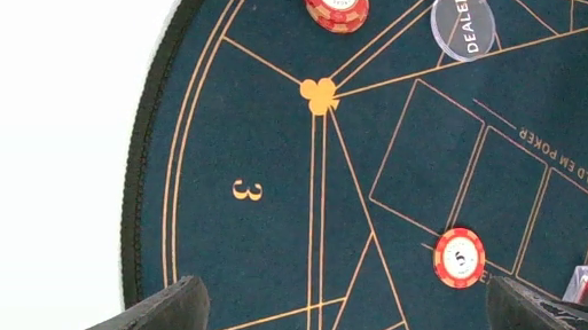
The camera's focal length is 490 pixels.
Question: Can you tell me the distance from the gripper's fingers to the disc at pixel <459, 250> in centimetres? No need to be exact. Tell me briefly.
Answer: The fingertips are 19 cm from the disc at pixel <459, 250>.

